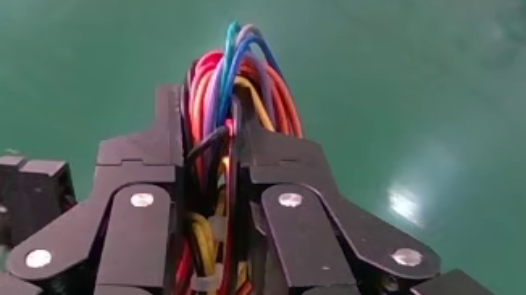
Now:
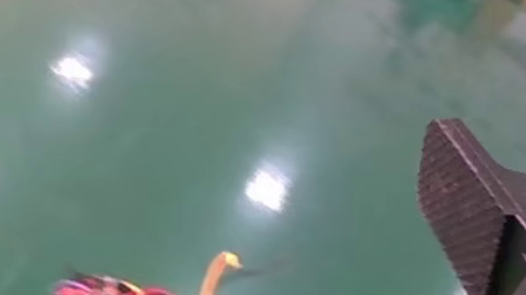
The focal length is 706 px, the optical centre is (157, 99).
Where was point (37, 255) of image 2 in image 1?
out of view
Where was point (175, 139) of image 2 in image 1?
[123, 13]
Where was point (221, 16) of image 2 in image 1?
out of view
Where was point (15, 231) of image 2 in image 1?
out of view
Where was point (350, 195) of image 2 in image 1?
[292, 74]
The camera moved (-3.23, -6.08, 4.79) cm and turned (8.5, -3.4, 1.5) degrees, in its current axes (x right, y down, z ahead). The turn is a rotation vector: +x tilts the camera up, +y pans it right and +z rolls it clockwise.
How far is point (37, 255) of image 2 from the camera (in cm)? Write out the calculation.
In image 1: out of view, so can't triangulate
Estimated depth ≈ 164.4 cm
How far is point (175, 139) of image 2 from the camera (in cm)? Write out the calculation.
In image 1: (123, 13)
Lens distortion: small
With the camera's turn undone = (123, 13) rotated by (-8.5, 3.4, -1.5) degrees = (164, 119)
Parallax in y = 119 - 139 = -20 px
Pixels from centre = 119 - 99 = 20 px
Depth = (focal length * move down - pixels from centre * move ahead) / parallax = (706 * (-6.08) - 20 * 4.79) / (-20) = (-4292.48 - 95.8) / (-20) = -4388.28 / (-20) = 219.4 cm
